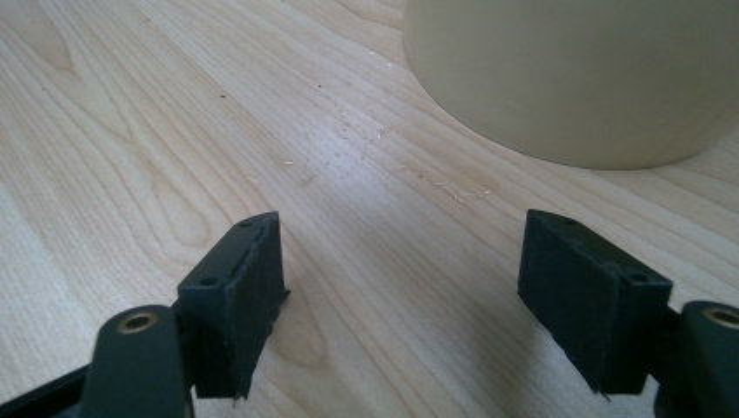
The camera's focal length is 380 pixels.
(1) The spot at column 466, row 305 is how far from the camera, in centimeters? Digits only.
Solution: 10.3
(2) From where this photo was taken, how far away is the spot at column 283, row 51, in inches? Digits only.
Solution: 6.2
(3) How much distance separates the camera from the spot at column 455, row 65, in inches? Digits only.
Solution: 4.9
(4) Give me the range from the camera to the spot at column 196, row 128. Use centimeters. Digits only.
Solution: 13.6
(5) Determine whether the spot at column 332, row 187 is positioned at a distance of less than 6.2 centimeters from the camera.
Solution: nope
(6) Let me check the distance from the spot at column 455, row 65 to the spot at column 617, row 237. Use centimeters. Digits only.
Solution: 7.3
